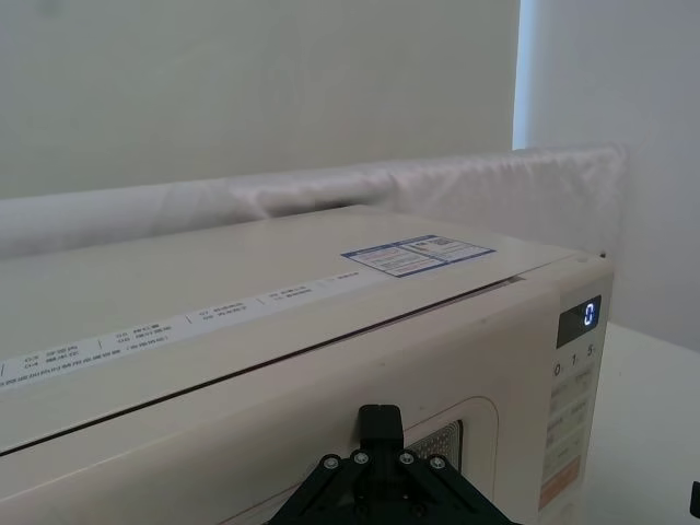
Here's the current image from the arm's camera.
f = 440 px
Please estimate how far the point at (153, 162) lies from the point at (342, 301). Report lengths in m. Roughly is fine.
0.38m
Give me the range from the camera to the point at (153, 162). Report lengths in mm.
496mm
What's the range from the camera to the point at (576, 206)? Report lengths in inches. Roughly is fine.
30in
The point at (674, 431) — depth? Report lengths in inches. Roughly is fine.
20in
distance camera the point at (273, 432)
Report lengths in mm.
159mm
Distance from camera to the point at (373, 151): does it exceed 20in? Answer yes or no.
Yes
